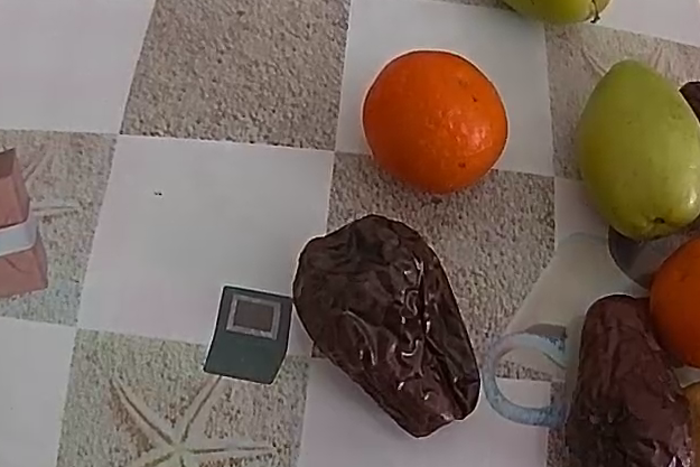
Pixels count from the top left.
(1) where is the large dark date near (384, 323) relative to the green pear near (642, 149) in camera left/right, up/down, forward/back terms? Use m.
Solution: left by 0.069 m, down by 0.043 m and back by 0.005 m
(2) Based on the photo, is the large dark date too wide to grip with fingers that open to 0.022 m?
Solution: yes
